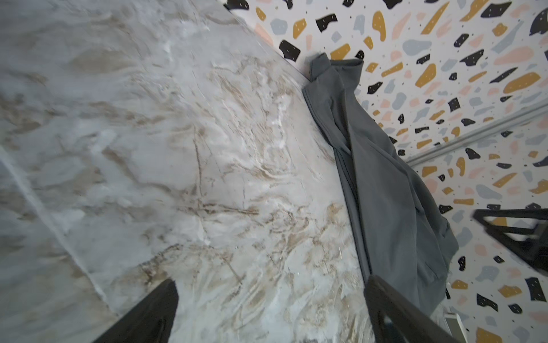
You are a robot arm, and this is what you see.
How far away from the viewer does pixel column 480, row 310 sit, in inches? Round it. 22
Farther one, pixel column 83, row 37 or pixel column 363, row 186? pixel column 363, row 186
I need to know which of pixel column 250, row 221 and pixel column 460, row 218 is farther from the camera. pixel column 460, row 218
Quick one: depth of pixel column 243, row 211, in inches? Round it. 10
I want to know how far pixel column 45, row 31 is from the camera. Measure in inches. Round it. 8
